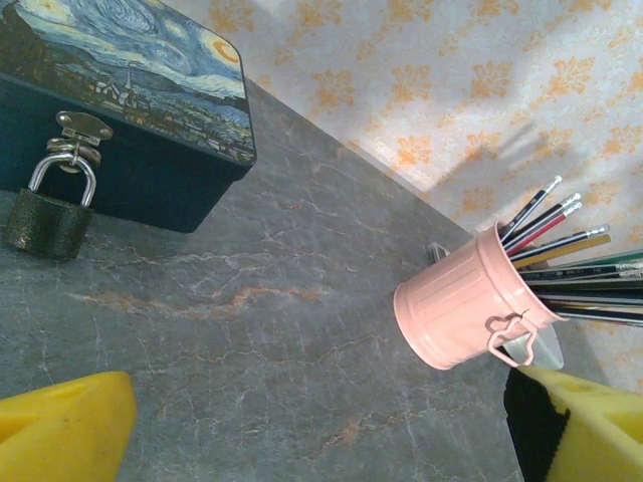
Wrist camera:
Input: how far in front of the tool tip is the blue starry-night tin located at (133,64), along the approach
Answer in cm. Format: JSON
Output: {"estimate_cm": 15.5}
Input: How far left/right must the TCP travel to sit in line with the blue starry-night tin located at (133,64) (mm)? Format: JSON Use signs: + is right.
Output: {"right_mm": -100}
